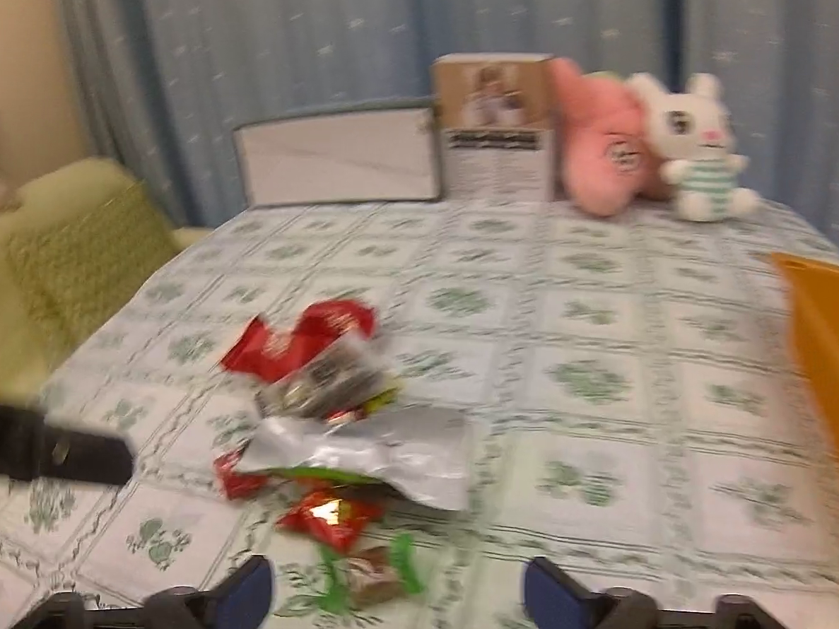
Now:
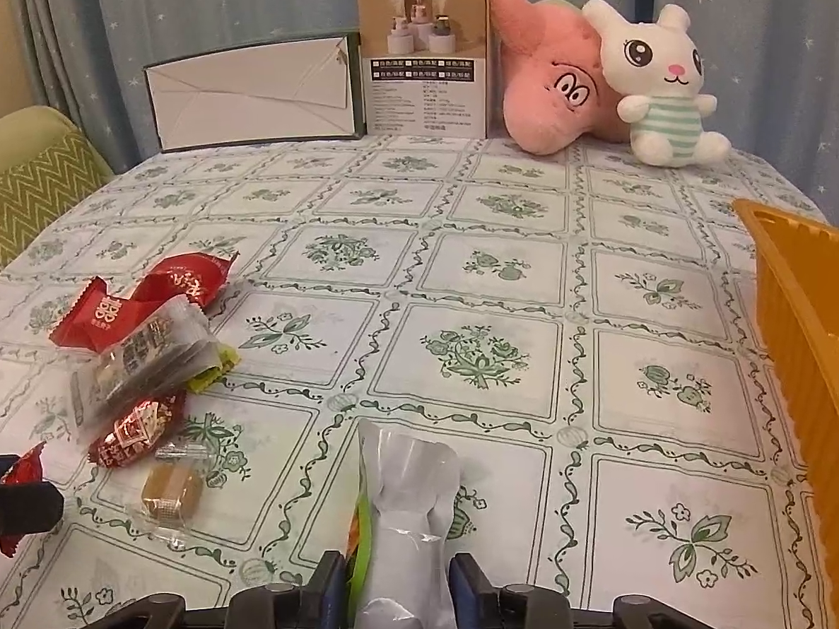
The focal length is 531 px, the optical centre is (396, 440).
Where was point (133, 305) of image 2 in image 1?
[298, 340]
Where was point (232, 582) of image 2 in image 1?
[443, 546]
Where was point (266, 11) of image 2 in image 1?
[327, 75]
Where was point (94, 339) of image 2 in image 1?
[262, 368]
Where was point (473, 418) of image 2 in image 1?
[598, 425]
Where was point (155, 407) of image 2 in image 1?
[351, 417]
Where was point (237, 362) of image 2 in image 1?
[400, 388]
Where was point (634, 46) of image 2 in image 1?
[674, 116]
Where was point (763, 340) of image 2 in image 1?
[799, 363]
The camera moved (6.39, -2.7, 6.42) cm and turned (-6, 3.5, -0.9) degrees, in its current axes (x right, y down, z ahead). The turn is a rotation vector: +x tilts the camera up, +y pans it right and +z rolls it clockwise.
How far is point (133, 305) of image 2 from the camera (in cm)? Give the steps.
Match in image 1: (298, 340)
Lens distortion: too large to triangulate
Depth by eye ≈ 26.1 cm
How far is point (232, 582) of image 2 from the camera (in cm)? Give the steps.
Match in image 1: (443, 546)
Lens distortion: too large to triangulate
Depth by eye ≈ 17.6 cm
